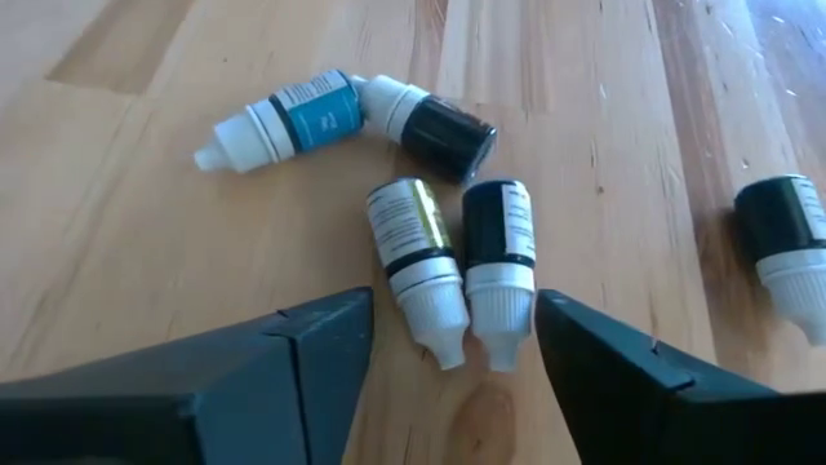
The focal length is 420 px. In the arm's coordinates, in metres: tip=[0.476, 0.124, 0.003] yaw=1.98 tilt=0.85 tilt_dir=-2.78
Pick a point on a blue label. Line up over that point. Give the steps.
Blue label: at (319, 102)
Going straight down, the gripper lands at: (460, 305)
Error right in the picture ≈ -0.041 m
Error up in the picture ≈ 0.055 m
Picture right, in the arm's axes = (cos(yaw), sin(yaw)) = (cos(1.98), sin(1.98)) = (-0.398, 0.917)
Picture up, in the arm's axes = (-sin(yaw), cos(yaw)) = (-0.917, -0.398)
Move = error right * picture right + error up * picture up = -0.041 * (-0.398, 0.917) + 0.055 * (-0.917, -0.398) = (-0.034, -0.059) m
Target = tip + move = (0.476, 0.124) + (-0.034, -0.059) = (0.442, 0.065) m
Distance to move = sqrt((-0.034)^2 + (-0.059)^2) = 0.068 m
Already lined up (within 0.02 m)? 0.068 >= 0.02, so no
